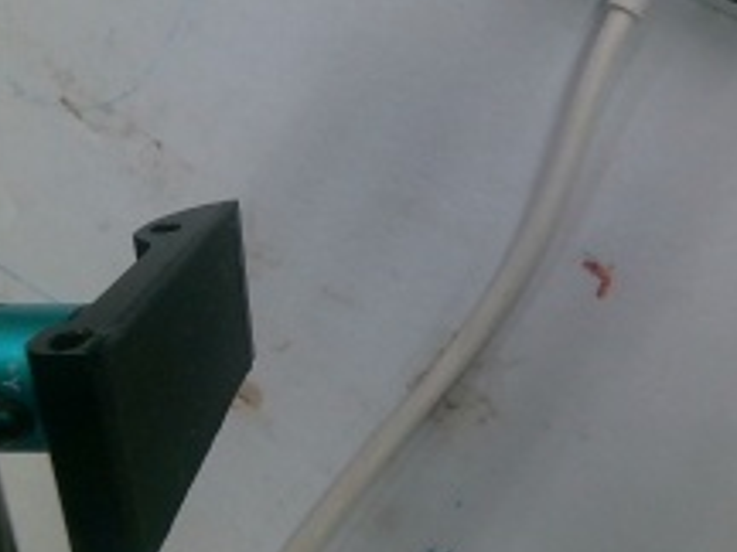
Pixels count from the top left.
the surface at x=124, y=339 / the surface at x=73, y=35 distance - 7.8in.
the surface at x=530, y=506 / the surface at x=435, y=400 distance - 1.5in.
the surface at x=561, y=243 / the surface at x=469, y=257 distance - 1.0in.
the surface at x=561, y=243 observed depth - 8.0in.
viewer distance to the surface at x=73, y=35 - 9.6in.
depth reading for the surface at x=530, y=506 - 8.1in.
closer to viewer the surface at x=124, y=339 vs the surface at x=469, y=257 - The surface at x=124, y=339.
